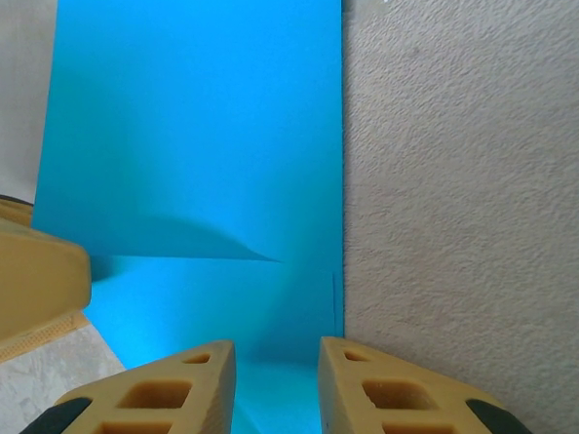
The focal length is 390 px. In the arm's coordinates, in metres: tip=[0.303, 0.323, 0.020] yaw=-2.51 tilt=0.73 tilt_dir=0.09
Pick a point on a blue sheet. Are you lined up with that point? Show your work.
Blue sheet: at (193, 141)
Going straight down, the gripper lands at: (289, 349)
Offset right in the picture ≈ -0.030 m
Offset up in the picture ≈ 0.053 m
Picture right, in the arm's axes = (cos(yaw), sin(yaw)) = (cos(-2.51), sin(-2.51)) = (-0.807, -0.590)
Picture up, in the arm's axes = (-sin(yaw), cos(yaw)) = (0.590, -0.807)
Move = offset right × picture right + offset up × picture up = -0.030 × (-0.807, -0.590) + 0.053 × (0.590, -0.807) = (0.055, -0.025) m
Target = tip + move = (0.303, 0.323) + (0.055, -0.025) = (0.358, 0.298) m
Length of the move = √(0.055² + (-0.025)²) = 0.060 m
Lined up (within 0.02 m)? 0.060 ≥ 0.02, so no
